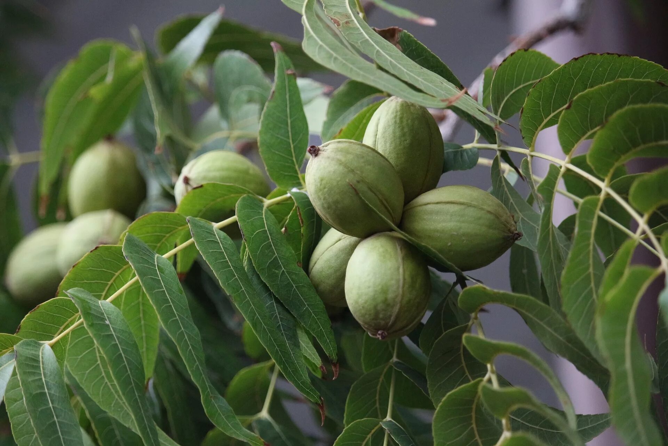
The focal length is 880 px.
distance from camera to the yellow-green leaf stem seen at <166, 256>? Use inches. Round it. About 13 inches from the camera.
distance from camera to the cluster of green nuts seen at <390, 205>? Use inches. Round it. About 12 inches from the camera.
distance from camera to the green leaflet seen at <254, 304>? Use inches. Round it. About 12 inches from the camera.
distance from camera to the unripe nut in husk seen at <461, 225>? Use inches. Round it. About 12 inches from the camera.
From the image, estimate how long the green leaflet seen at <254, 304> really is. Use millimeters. It's about 77 millimeters long.
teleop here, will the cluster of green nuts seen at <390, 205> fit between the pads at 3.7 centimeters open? no
